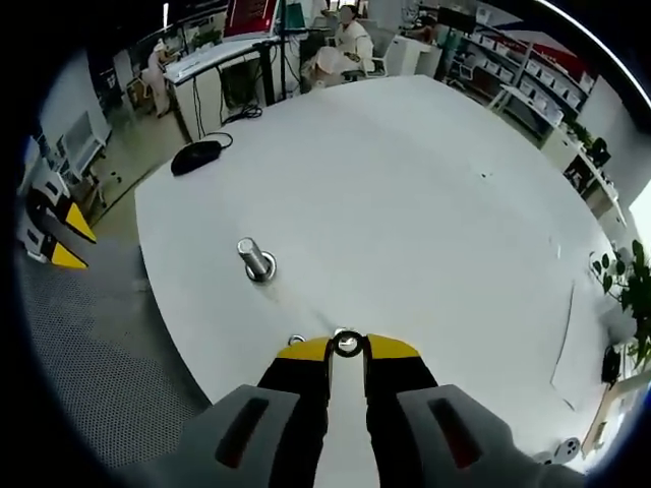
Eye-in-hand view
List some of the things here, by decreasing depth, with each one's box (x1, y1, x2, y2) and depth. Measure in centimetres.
black computer mouse: [171, 140, 224, 176], 30.8 cm
white desk: [136, 76, 609, 488], 30.0 cm
silver metal bolt: [237, 237, 276, 283], 20.6 cm
silver metal bolt: [333, 327, 357, 351], 12.2 cm

